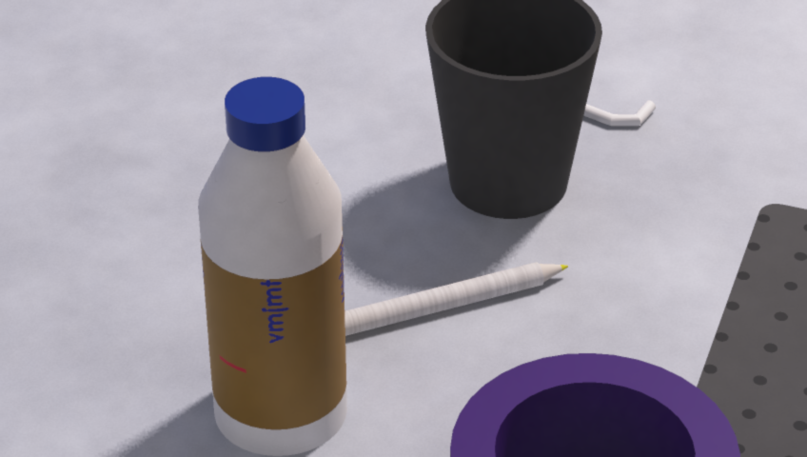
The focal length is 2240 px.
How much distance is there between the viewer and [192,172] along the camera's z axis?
41.79 inches

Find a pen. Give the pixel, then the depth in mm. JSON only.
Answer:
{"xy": [448, 296], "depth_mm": 978}

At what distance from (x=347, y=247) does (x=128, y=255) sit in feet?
0.326

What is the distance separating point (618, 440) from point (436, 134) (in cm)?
24.0

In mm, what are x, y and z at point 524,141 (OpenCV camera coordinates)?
(54, -39, 997)

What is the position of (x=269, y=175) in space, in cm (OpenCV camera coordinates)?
(-5.0, -2.0, 83.8)

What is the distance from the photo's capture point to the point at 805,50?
113.8 cm

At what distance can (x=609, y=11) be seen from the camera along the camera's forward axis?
1.166m

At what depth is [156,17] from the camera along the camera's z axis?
3.817ft

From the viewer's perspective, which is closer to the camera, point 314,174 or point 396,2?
point 314,174

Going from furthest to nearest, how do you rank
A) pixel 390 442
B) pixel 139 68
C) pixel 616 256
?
pixel 139 68, pixel 616 256, pixel 390 442

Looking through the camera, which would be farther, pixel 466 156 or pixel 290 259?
pixel 466 156

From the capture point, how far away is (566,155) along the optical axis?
1020 millimetres

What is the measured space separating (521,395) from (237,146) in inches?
5.84

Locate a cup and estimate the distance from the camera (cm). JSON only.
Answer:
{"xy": [511, 116], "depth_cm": 98.5}

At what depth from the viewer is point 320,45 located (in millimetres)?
1143

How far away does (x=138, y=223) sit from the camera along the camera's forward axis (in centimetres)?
103.2

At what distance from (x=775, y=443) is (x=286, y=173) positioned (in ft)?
0.781

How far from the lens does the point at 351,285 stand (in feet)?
3.274
